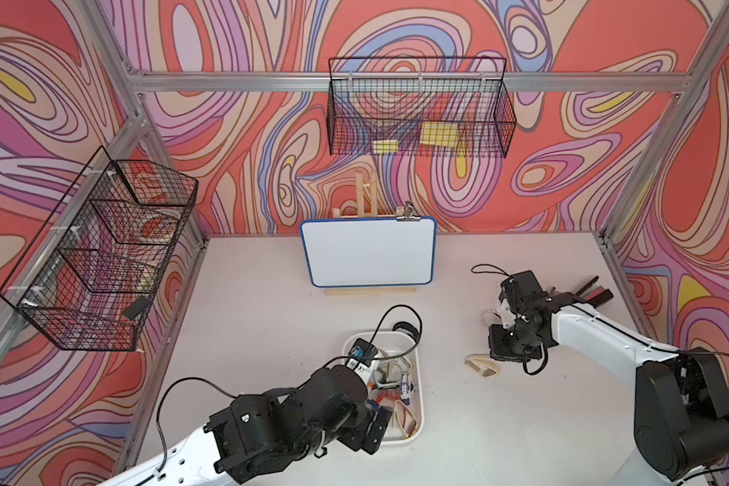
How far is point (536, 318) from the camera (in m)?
0.68
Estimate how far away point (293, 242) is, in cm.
96.0
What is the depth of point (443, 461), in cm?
84.2
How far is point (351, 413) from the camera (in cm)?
51.2
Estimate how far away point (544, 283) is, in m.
1.12
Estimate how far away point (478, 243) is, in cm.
121.3
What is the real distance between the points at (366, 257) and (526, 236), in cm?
52.2
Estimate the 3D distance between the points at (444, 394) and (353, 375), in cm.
44.5
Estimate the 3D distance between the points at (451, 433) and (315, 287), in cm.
46.5
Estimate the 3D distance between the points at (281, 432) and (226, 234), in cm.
90.5
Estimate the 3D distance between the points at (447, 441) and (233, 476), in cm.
51.2
